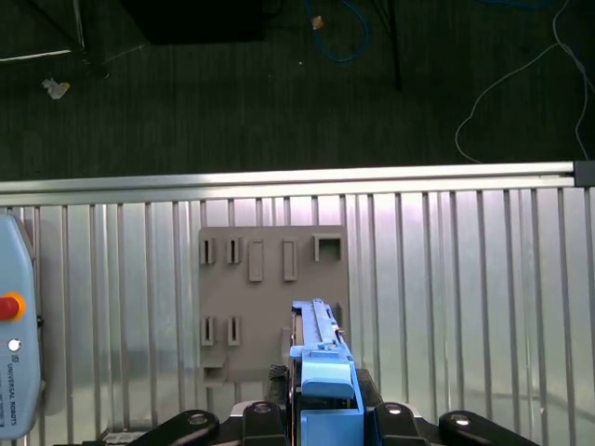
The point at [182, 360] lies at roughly 0.52m from the camera.
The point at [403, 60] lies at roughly 1.35m from the camera.
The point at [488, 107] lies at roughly 1.36m from the camera.
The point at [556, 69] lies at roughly 1.37m from the camera.
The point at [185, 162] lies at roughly 1.33m from the camera.
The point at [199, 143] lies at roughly 1.33m from the camera.
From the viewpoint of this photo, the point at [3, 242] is 0.48m away.
